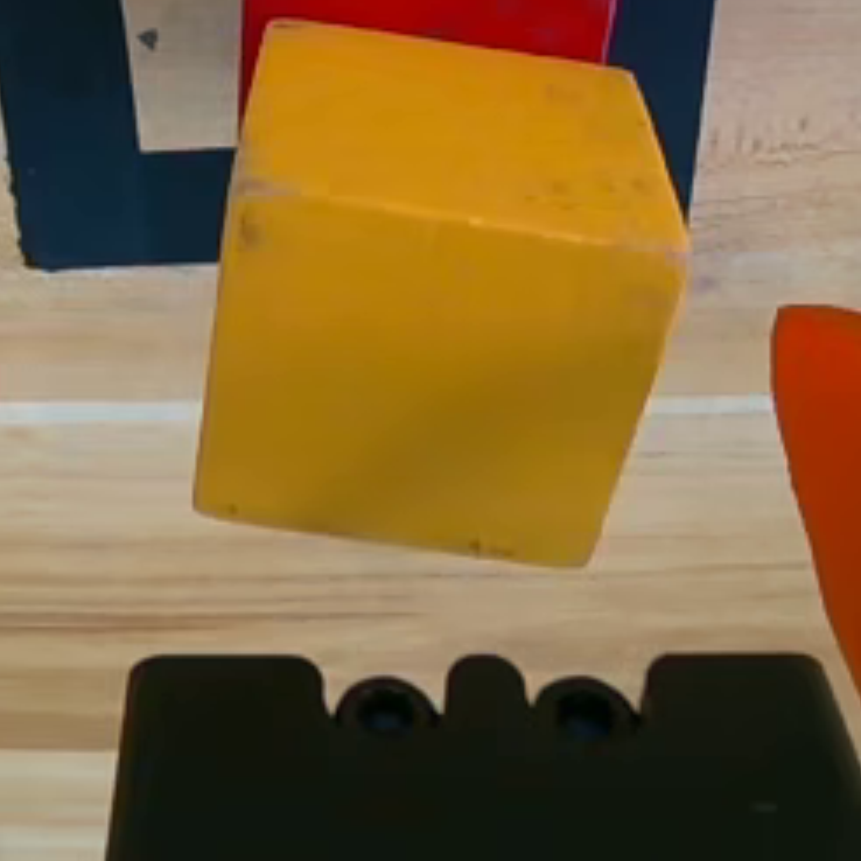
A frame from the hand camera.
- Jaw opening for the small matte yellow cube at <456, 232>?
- 1.5 inches
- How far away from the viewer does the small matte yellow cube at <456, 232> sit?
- 4.6 inches
